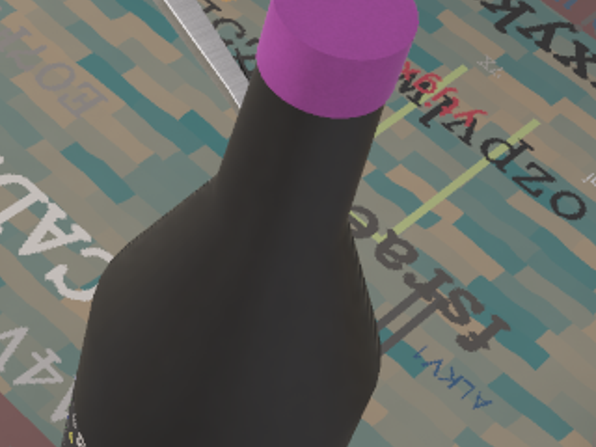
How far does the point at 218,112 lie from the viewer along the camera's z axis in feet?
2.375

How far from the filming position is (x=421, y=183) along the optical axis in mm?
724

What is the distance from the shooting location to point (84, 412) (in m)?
0.424

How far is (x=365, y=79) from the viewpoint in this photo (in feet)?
1.079

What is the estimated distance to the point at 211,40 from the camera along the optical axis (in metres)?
0.459

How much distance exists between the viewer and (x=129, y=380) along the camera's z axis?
39.6 centimetres

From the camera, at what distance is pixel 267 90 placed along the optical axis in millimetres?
340
